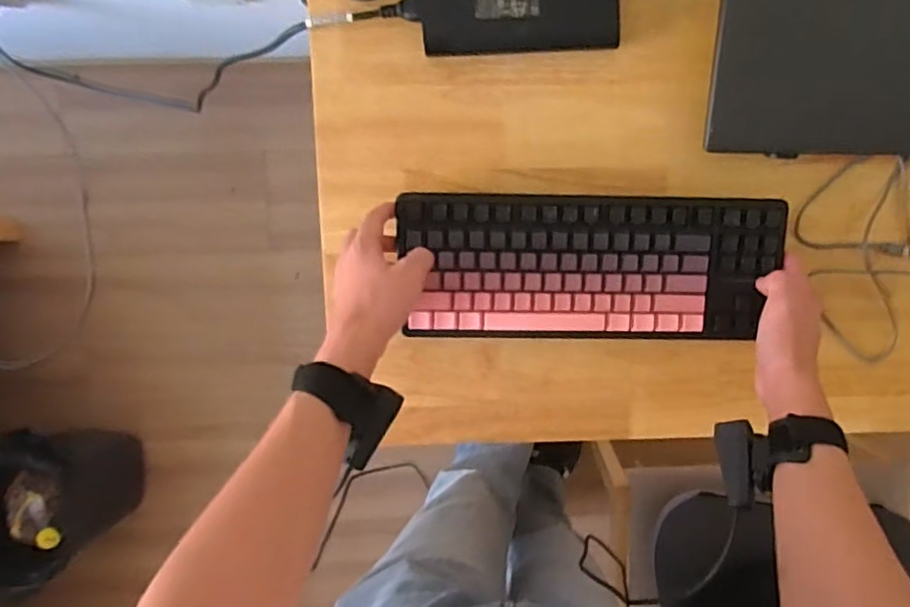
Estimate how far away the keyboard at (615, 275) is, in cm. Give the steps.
Edges: (396, 253), (785, 256)
Real span ≈ 36.5 cm
Span in the image = √((785 - 396)² + (256 - 253)²) = 389 px
Focal length ≈ 620 px
Distance = focal length · real span / span in the image = 620 · 36.5 / 389 = 58.2 cm
